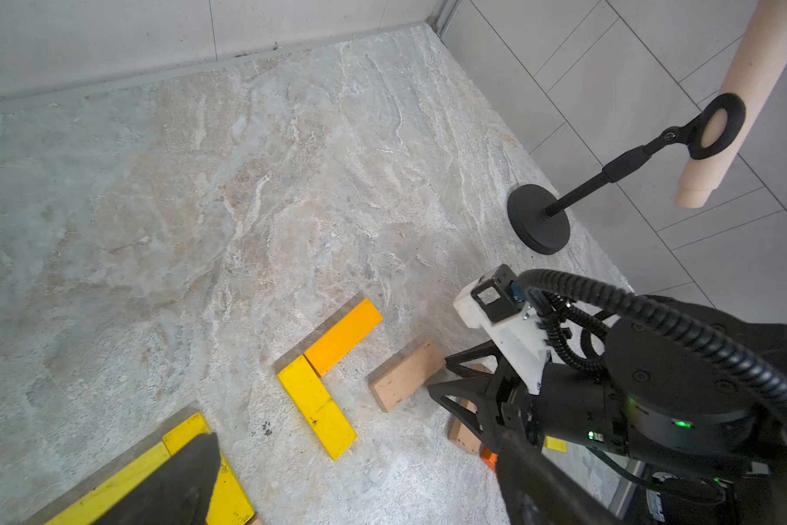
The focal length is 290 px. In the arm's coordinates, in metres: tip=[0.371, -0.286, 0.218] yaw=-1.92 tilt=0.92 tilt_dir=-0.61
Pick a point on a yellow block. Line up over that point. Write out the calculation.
Yellow block: at (322, 412)
Going straight down, the gripper lands at: (288, 422)
Gap right in the image ≈ 0.027 m
Gap up in the image ≈ 0.007 m
Image right, in the arm's axes = (cos(yaw), sin(yaw)) = (cos(-1.92), sin(-1.92)) = (-0.342, -0.940)
Image up, in the arm's axes = (-sin(yaw), cos(yaw)) = (0.940, -0.342)
Move = gap right × image right + gap up × image up = 0.027 × (-0.342, -0.940) + 0.007 × (0.940, -0.342) = (-0.003, -0.028) m
New position = tip + move = (0.371, -0.286) + (-0.003, -0.028) = (0.368, -0.314) m
Length of the move = √((-0.003)² + (-0.028)²) = 0.028 m
Lined up already (within 0.02 m)? 0.028 ≥ 0.02, so no
